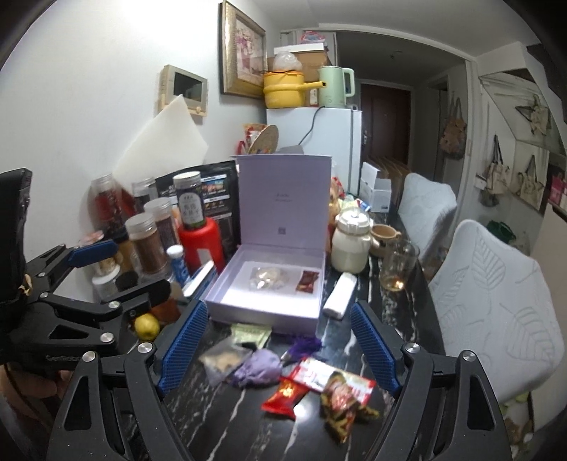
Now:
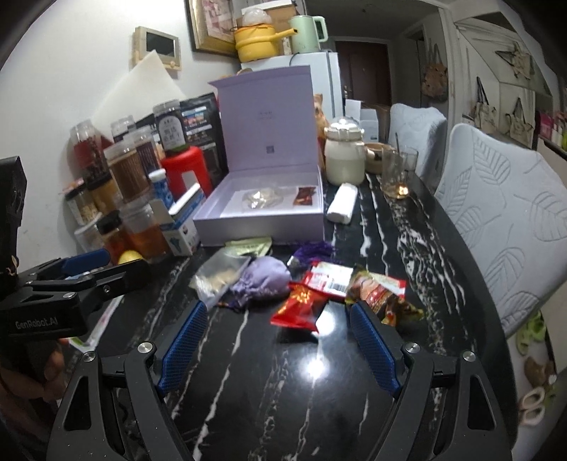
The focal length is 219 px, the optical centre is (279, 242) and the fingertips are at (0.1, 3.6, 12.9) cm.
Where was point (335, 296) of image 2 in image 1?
[314, 389]
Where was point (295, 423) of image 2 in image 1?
out of view
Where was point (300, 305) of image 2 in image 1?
[284, 398]
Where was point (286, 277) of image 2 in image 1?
[278, 370]
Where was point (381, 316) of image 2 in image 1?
[342, 418]
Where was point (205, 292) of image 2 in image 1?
[211, 368]
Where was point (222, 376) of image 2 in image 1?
[220, 435]
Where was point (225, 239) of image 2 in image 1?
[232, 321]
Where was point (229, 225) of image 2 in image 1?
[236, 312]
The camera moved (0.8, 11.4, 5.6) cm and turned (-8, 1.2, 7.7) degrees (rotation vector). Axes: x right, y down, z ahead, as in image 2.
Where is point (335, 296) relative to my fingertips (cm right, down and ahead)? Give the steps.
Match in image 1: (314, 389)
Lens distortion: too large to triangulate
Estimated depth ≈ 26.1 cm
Right of the camera ≈ 7.0 cm
Down from the camera ≈ 6.8 cm
From the fingertips = (right, down, depth) − fingertips = (7.0, 6.8, 26.1) − (0.1, 3.6, 12.9) = (6.9, 3.2, 13.2) cm
Between the fingers? no
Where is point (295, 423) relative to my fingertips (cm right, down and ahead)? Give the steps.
Match in image 1: out of view, so can't triangulate
Estimated depth ≈ 15.3 cm
Right of the camera ≈ 1.5 cm
Down from the camera ≈ 17.2 cm
From the fingertips = (right, down, depth) − fingertips = (1.5, 17.2, 15.3) − (0.1, 3.6, 12.9) = (1.4, 13.6, 2.4) cm
Between the fingers? no
